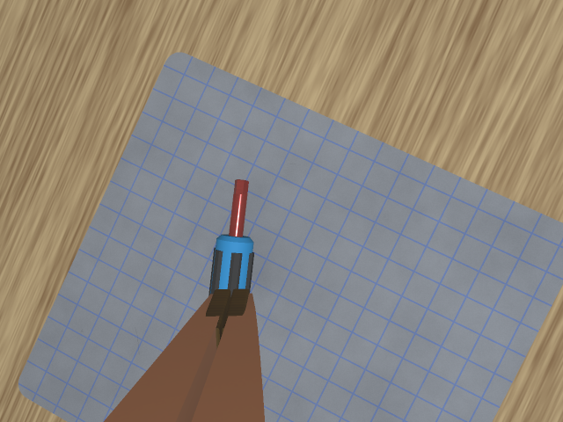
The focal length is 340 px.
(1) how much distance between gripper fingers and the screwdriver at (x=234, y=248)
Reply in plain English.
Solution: That's about 9.0 centimeters.
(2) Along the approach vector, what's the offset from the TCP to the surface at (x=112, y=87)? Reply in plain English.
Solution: I'd say 15.3 centimeters.
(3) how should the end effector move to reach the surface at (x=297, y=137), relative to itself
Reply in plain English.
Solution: The surface at (x=297, y=137) is 3.4 centimeters right, 6.5 centimeters up and 12.7 centimeters forward.
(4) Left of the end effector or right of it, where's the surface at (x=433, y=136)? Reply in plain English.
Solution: From what I can see, right.
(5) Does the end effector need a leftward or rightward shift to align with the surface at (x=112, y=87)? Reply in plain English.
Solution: That's left.
